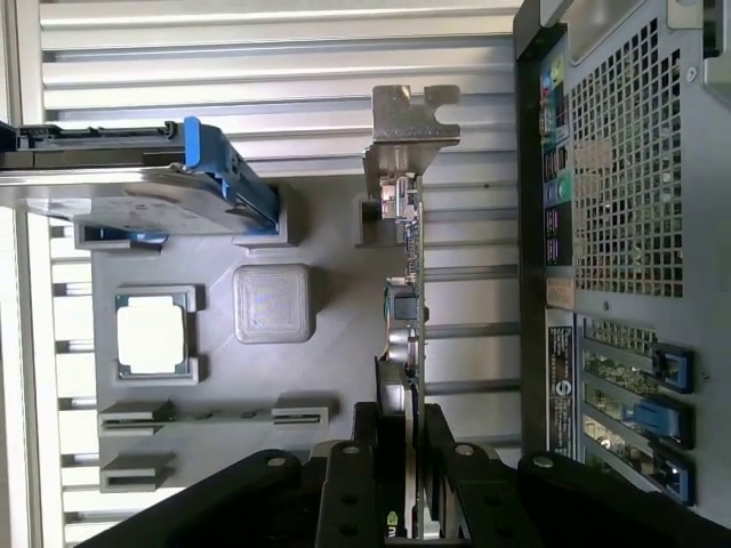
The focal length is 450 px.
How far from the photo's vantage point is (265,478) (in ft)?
0.33

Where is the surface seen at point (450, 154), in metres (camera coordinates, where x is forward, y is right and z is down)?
(0.307, 0.057, -0.085)

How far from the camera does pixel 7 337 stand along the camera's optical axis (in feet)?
1.00

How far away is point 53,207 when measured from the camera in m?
0.19

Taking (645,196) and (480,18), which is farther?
(480,18)

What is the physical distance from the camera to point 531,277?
28.9 centimetres

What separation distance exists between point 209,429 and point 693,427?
0.883 feet

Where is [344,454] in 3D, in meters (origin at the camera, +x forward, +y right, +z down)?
(0.112, -0.005, 0.044)

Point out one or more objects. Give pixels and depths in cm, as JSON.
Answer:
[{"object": "case wall", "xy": [617, 228], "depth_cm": 20.6}, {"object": "thin memory stick", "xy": [194, 414], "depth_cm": 30.1}, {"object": "gpu", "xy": [408, 296], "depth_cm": 16.7}, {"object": "processor chip", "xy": [151, 338], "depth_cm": 28.6}]

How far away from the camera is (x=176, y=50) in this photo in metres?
0.31

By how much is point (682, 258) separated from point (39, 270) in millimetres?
368

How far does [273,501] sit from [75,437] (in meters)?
0.28

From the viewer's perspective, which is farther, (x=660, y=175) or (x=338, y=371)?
(x=338, y=371)

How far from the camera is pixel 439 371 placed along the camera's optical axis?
0.31 meters

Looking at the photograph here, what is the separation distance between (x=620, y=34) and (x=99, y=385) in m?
0.36

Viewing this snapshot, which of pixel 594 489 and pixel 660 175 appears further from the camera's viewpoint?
pixel 660 175

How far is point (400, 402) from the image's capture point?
0.499ft

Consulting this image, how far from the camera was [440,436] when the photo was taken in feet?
0.43
